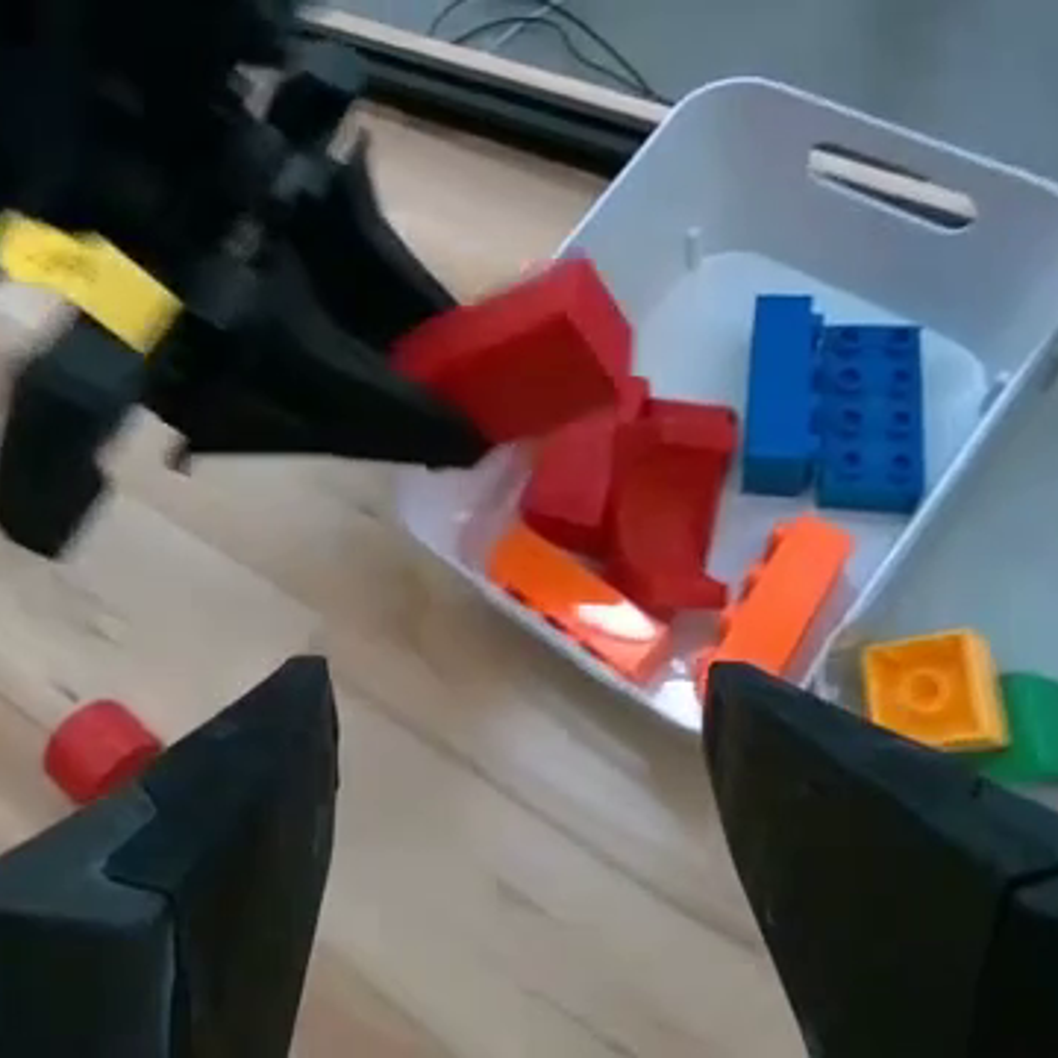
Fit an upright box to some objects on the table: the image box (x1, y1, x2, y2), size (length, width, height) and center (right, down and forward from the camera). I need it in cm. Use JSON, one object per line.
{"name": "blue block", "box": [741, 294, 820, 497], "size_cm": [6.5, 2.3, 3.8], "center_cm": [8.8, -4.4, 34.8]}

